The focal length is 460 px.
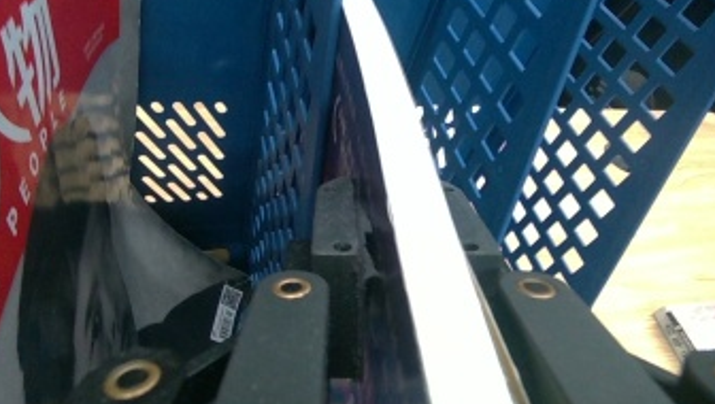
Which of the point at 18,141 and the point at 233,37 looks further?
the point at 233,37

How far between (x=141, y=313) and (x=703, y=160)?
66.1cm

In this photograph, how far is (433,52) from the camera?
23.2cm

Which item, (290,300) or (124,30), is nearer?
(290,300)

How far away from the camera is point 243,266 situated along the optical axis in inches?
13.23

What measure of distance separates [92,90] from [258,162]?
0.349ft

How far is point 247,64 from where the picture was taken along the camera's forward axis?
22.7cm

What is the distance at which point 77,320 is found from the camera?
0.149 m

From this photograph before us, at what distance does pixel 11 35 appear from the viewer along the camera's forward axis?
0.097 m

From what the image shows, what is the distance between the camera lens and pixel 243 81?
23.5 cm

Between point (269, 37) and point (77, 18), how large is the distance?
0.087 meters

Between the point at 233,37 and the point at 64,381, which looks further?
the point at 233,37

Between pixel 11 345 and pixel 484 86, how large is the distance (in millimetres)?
183

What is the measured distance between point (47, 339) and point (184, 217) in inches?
7.58

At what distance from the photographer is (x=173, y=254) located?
27.4 centimetres

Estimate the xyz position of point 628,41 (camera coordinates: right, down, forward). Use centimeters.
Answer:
(13.0, -7.7, 22.4)

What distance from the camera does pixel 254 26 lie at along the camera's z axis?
211 mm

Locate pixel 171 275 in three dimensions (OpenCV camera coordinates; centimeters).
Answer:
(-11.1, 4.3, 27.0)

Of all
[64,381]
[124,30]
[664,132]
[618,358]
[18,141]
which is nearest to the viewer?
[618,358]

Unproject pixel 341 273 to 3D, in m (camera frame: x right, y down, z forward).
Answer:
(-0.003, 0.012, 0.080)

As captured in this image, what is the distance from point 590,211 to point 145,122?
0.794ft

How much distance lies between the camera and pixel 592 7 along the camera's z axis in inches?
5.73

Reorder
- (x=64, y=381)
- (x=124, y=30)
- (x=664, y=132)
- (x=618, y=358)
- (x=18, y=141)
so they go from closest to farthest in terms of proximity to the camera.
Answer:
(x=618, y=358), (x=18, y=141), (x=64, y=381), (x=124, y=30), (x=664, y=132)
